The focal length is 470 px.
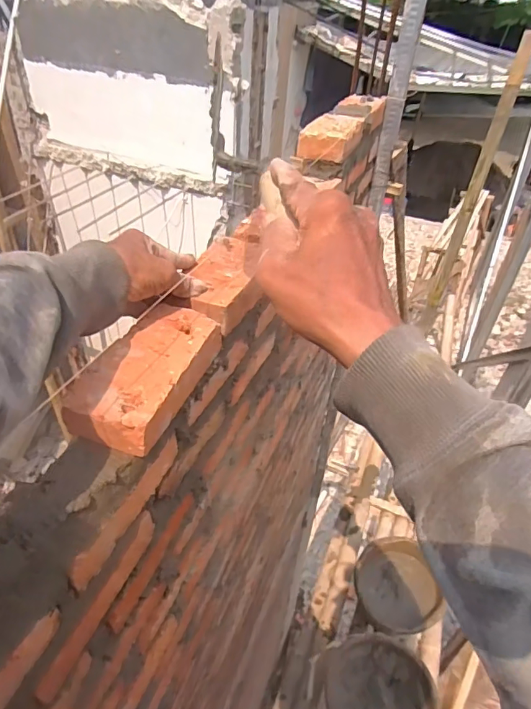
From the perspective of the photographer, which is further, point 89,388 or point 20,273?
point 89,388

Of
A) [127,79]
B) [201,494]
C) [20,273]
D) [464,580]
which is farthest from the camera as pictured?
[127,79]

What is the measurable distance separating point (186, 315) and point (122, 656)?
353mm

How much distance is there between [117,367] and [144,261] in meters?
0.097

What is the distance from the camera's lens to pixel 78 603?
35.8cm

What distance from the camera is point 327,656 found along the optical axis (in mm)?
1177

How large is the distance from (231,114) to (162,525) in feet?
7.203

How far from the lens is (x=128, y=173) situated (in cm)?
252.9

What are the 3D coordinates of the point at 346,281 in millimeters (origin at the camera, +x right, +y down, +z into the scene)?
(47, -42, 269)

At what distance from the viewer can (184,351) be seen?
1.417 feet

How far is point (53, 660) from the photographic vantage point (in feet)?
1.141

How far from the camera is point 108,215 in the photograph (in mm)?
2643

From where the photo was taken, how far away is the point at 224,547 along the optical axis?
29.91 inches

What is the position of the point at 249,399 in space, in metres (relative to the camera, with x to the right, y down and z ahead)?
(-0.023, 0.064, 0.662)

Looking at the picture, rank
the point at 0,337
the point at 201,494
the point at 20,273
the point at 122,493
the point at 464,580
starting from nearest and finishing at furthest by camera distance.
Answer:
the point at 464,580, the point at 0,337, the point at 20,273, the point at 122,493, the point at 201,494

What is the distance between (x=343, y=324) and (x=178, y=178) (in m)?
2.442

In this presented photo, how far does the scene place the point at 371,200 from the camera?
1092 mm

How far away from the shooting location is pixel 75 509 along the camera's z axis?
1.103ft

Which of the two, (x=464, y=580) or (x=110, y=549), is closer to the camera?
(x=464, y=580)

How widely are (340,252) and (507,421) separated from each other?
128mm

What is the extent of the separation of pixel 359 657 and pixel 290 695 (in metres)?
0.246

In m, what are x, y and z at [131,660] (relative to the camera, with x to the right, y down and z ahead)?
(-0.145, 0.332, 0.504)

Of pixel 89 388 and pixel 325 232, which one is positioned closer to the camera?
pixel 325 232
